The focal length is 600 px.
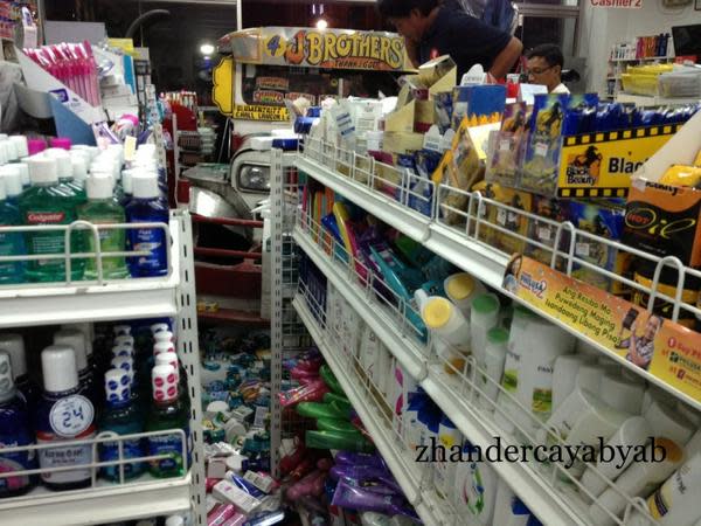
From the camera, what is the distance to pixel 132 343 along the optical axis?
1.19m

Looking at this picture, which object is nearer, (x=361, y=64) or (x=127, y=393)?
(x=127, y=393)

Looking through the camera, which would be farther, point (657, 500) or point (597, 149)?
point (597, 149)

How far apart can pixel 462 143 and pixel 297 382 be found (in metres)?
1.69

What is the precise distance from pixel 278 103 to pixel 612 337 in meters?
4.71

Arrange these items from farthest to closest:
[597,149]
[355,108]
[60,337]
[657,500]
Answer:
[355,108], [60,337], [597,149], [657,500]

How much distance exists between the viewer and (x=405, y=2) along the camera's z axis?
2.14 m

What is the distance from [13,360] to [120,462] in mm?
259

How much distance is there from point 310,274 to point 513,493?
61.1 inches

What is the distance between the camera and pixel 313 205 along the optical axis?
93.4 inches

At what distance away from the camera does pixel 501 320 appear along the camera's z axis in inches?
45.8

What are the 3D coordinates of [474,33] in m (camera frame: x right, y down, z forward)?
(0.44, -0.81, 2.10)

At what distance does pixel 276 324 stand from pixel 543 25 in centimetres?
720

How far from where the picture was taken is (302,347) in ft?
9.33

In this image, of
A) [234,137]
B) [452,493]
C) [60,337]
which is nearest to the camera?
[60,337]

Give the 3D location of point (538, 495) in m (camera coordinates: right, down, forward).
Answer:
(0.28, 0.35, 0.91)

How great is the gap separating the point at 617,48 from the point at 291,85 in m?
4.56

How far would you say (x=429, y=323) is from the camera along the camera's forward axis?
1194mm

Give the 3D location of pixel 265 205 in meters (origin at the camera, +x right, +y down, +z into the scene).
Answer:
(-0.49, -0.33, 3.44)

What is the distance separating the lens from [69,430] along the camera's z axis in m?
1.01

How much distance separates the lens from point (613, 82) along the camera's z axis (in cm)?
762

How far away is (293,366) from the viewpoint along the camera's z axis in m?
2.67

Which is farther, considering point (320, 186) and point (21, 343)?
point (320, 186)
